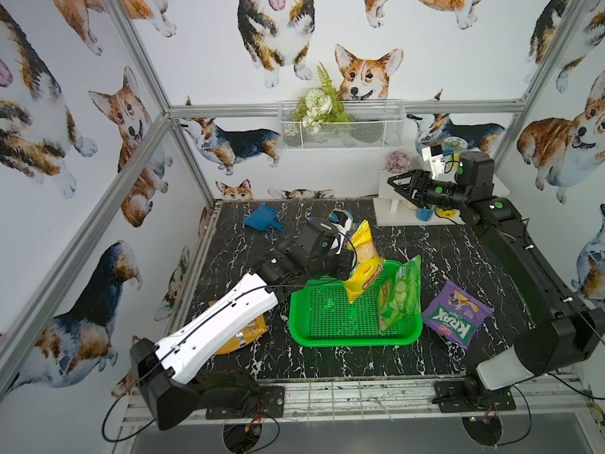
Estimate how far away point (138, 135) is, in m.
0.818
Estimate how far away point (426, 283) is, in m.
0.982
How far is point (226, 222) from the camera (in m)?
1.173
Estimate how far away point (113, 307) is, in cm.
70.6
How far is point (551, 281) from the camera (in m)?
0.459
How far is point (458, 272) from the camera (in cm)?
100.2
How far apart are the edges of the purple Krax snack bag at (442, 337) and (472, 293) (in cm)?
19.1
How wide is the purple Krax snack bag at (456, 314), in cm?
15.4
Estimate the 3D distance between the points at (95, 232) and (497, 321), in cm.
111.2
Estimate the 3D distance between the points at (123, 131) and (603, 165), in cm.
124.7
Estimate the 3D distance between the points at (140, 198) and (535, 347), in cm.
99.0
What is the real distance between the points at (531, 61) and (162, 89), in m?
1.150
